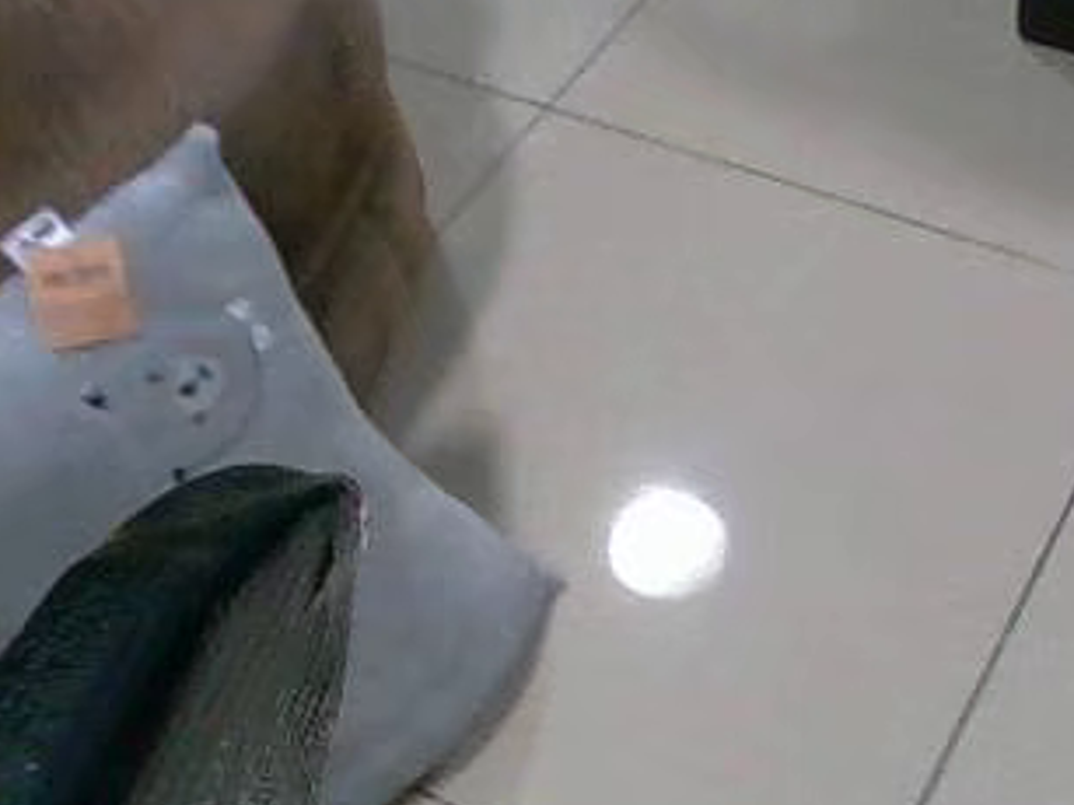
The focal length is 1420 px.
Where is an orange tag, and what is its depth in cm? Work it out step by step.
Pixel: (82, 295)
Endpoints: (70, 245), (92, 345)
Span in the image = √((92 − 70)² + (345 − 245)²) = 102 px
Physical span ≈ 4.7 cm
Distance = focal length × physical span ÷ span in the image = 1420 × 4.7 ÷ 102 = 65.4 cm
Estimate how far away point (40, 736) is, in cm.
6.4
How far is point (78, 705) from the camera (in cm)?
6.6
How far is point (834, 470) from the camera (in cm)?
99.4
